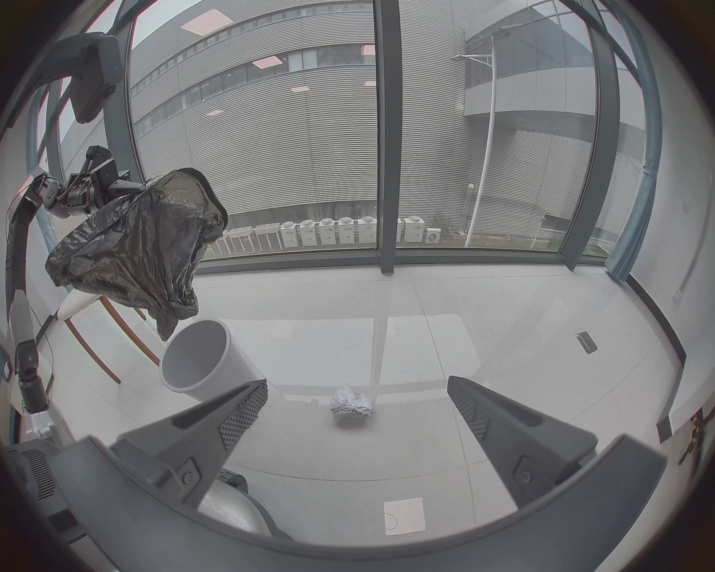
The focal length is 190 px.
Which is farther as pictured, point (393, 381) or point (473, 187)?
point (473, 187)

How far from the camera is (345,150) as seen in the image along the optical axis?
76.5cm

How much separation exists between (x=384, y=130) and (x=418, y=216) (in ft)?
1.556

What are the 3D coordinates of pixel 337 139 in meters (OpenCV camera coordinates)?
(-0.079, -0.663, 0.732)

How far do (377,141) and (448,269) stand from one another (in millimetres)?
723

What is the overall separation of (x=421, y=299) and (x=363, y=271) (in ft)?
1.097

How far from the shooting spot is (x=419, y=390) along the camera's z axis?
53.4 centimetres

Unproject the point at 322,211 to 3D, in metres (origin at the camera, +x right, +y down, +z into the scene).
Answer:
(-0.173, -0.395, 0.953)

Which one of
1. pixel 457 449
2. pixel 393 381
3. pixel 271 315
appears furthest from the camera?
pixel 271 315

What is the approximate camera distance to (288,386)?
569 mm

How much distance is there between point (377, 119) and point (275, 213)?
2.224 ft

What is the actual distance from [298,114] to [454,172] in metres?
0.772

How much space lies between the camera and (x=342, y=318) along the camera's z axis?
0.769 meters

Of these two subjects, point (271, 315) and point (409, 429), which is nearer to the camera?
point (409, 429)

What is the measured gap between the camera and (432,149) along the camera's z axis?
742 millimetres

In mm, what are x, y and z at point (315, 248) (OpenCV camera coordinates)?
(-232, -225, 1083)

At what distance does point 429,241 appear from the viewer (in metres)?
1.038

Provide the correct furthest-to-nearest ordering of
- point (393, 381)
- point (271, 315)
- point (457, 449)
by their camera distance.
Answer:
point (271, 315) > point (393, 381) > point (457, 449)

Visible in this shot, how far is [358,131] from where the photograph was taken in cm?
70.8

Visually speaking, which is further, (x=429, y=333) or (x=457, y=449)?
(x=429, y=333)

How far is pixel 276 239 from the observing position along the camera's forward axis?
3.433 ft

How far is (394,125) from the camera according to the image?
1.864 ft

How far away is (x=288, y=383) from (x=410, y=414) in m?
0.395
